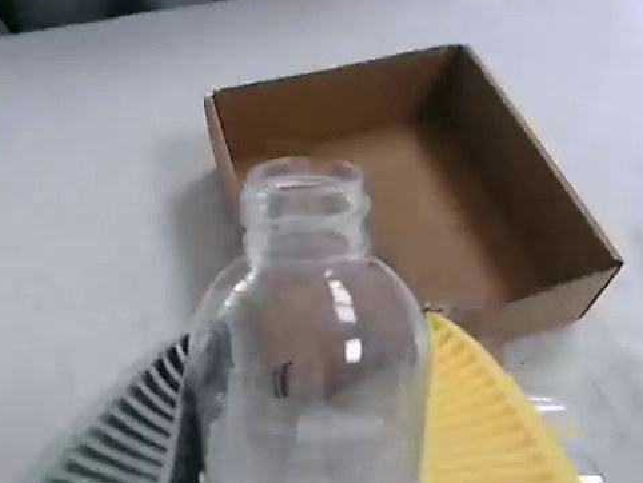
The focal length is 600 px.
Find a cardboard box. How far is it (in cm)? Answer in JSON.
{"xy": [478, 220], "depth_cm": 33.0}
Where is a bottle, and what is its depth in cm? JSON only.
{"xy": [308, 371], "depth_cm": 9.2}
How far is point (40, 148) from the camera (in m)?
0.369
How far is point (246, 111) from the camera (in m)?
0.329
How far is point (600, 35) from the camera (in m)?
0.418
